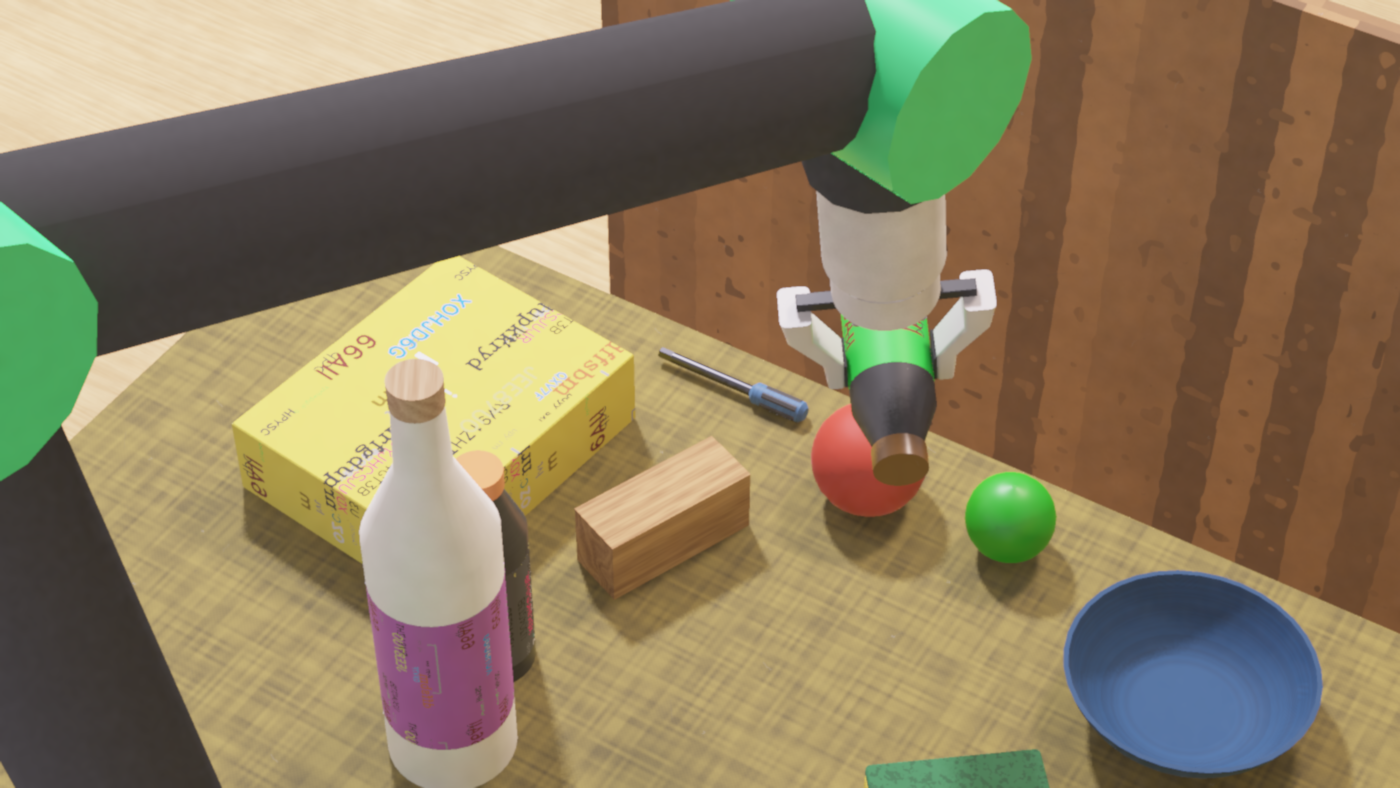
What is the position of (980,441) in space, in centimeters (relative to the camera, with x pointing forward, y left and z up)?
(224.7, -23.9, -4.1)

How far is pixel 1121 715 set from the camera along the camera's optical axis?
5.113 feet

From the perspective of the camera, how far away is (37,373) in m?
0.873

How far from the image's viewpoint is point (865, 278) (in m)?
1.326

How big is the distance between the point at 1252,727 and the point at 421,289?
1.977 ft

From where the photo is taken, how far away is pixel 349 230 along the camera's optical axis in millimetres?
975

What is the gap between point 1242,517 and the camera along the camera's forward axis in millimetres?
2132

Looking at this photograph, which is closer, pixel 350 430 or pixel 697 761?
pixel 697 761

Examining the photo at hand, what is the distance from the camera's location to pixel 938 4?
3.897ft

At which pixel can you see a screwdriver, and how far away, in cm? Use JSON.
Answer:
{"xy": [755, 392], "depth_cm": 173.3}

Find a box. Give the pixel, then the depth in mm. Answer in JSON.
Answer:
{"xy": [494, 392], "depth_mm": 1668}

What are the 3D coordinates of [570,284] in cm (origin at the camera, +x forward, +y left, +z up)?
(182.5, 9.0, 7.6)

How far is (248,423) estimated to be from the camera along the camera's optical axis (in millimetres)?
1649

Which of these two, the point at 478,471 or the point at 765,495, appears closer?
the point at 478,471

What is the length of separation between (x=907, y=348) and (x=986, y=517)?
22.9 cm

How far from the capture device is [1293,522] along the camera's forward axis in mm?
2104

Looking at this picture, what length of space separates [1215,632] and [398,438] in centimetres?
53.8

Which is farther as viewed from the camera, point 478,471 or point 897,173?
point 478,471

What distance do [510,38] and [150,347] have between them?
615mm
